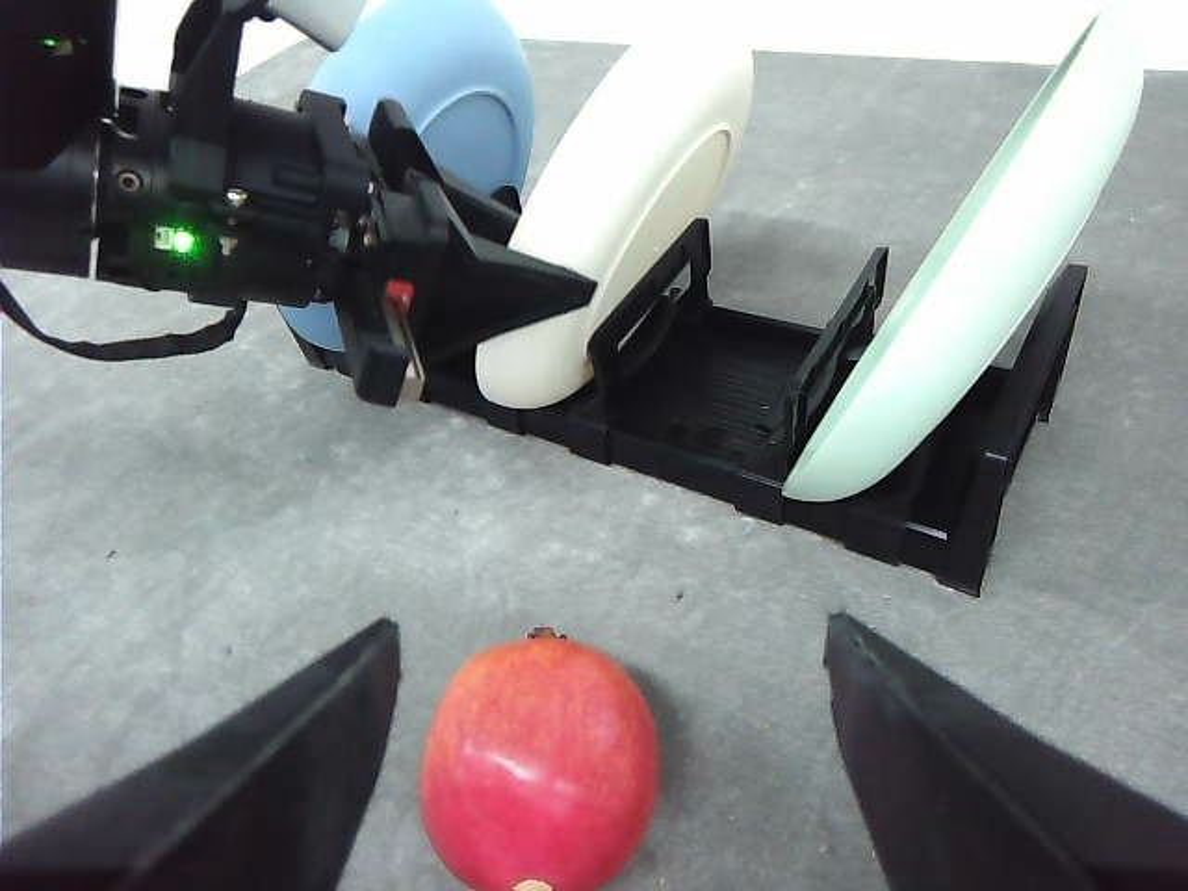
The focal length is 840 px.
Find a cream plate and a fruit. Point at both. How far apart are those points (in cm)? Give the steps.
Cream plate: pixel (632, 184), depth ≈ 30.7 cm
Fruit: pixel (537, 773), depth ≈ 24.5 cm
Gap in the image plane ≈ 19.3 cm
Depth gap = 30.7 - 24.5 = 6.2 cm
Distance = sqrt(gap in the image plane^2 + depth gap^2) = sqrt(19.3^2 + 6.2^2) = 20.3 cm
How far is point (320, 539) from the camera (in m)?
0.414
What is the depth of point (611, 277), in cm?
33.3
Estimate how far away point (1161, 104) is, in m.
0.558
